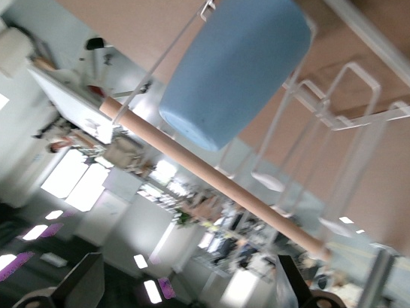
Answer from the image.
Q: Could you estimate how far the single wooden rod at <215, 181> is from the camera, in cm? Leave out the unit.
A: 24.7
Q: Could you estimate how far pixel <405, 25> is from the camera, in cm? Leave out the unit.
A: 22.1
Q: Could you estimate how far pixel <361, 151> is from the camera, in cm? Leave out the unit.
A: 30.7
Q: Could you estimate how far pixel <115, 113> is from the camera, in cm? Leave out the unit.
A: 22.4
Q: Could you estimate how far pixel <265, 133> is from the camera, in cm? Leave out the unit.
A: 54.9
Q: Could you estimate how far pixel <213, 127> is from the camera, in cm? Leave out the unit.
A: 18.9
